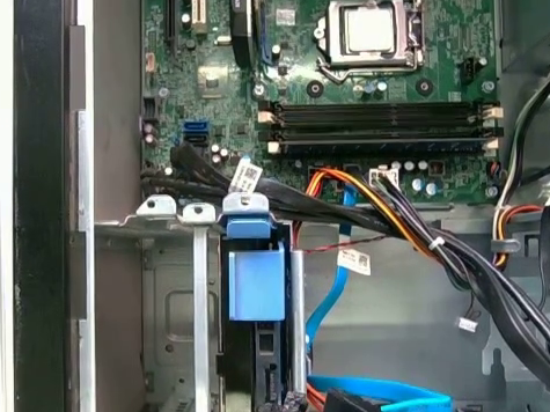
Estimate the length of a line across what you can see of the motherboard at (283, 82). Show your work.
Actual size ~ 24.4 cm
Edge pixels: (144, 82), (498, 82)
Size in pixels = 498 - 144 = 354 px
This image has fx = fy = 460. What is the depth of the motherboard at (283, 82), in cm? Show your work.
Distance from the camera = focal length * actual size / size in pixels = 460 * 24.4 / 354 = 31.7 cm
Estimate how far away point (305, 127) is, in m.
0.308
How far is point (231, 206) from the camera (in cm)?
17.3
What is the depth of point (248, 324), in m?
0.178
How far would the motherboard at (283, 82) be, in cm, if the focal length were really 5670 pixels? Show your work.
Distance from the camera = focal length * actual size / size in pixels = 5670 * 24.4 / 354 = 390.8 cm
